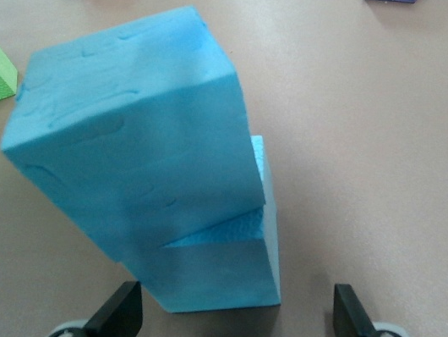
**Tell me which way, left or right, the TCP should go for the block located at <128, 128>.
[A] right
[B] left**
[B] left

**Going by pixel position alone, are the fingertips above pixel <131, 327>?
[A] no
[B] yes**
[B] yes

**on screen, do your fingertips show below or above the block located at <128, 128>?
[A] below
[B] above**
[A] below

